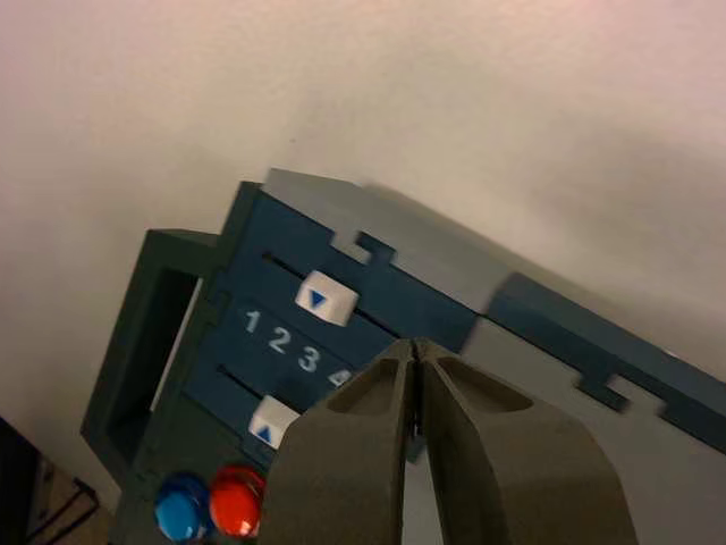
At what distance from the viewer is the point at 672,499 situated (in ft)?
0.48

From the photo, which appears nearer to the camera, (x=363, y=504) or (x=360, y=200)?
(x=363, y=504)

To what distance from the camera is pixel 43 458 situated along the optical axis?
0.40m

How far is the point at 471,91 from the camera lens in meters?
0.24

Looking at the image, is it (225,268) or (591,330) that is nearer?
(591,330)

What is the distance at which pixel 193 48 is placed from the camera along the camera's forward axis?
30.8 cm

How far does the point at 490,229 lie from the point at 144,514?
0.22 metres

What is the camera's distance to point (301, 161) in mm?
284

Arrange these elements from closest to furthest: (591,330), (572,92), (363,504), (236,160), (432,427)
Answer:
(363,504), (432,427), (591,330), (572,92), (236,160)

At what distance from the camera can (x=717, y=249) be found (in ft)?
0.68

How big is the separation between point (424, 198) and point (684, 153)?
0.12 meters

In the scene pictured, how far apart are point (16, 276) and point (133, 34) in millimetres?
215

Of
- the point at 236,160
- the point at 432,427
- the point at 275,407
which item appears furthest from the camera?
the point at 236,160

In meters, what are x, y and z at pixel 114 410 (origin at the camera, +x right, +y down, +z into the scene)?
(-0.122, 0.068, 0.240)

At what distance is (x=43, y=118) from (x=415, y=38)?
28.9 cm

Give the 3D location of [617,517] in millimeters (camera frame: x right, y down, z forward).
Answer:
(37, 35, 68)

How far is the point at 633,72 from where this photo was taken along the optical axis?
0.702 feet

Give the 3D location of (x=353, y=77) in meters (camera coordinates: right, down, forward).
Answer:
(-0.005, -0.108, 0.267)

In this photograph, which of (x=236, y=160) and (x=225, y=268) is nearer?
(x=225, y=268)

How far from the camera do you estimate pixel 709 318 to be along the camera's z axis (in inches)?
8.24

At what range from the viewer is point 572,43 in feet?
0.73

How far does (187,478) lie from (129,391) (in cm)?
5.4

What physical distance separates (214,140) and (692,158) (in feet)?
0.86
